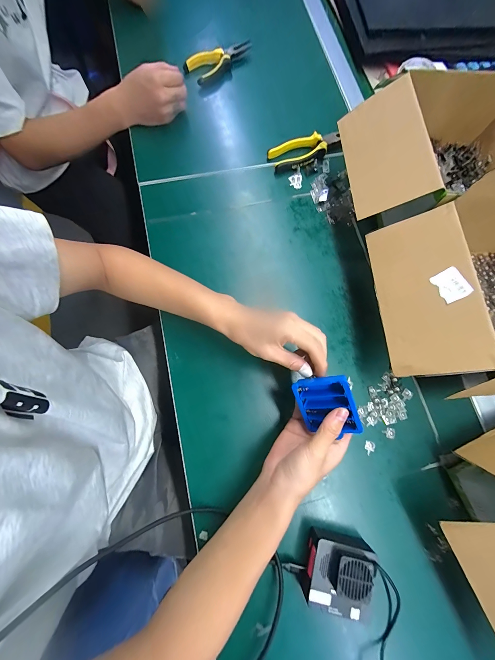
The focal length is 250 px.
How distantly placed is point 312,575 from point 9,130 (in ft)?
2.83

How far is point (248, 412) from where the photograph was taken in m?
0.37

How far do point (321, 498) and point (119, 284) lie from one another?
1.347ft

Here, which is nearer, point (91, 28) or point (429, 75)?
point (429, 75)

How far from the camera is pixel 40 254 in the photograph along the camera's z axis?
0.21 meters

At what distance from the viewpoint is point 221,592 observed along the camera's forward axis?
269mm

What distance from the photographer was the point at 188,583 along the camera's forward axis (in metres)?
0.28

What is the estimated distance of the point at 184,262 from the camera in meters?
0.42

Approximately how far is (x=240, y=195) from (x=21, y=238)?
347mm

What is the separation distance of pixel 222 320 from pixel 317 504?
28.6cm

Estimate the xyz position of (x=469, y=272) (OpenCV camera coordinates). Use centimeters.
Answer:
(26.4, -6.8, 29.9)

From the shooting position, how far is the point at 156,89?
1.439 feet

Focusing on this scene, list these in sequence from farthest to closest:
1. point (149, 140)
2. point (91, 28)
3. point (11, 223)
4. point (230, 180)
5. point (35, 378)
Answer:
point (91, 28), point (149, 140), point (230, 180), point (35, 378), point (11, 223)

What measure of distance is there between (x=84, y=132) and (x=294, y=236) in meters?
0.46

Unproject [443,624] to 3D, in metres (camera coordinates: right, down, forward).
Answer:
(0.252, 0.378, 0.324)

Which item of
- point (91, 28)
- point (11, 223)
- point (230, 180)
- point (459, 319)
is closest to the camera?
point (11, 223)

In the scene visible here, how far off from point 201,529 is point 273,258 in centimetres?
41.3

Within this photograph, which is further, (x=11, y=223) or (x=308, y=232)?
(x=308, y=232)

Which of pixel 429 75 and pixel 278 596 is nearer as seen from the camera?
pixel 278 596

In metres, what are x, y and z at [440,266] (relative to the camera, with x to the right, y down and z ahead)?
(0.241, -0.080, 0.315)

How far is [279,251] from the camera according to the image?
437 mm

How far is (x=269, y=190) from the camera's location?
1.524ft

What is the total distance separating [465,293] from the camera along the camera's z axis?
29.7cm
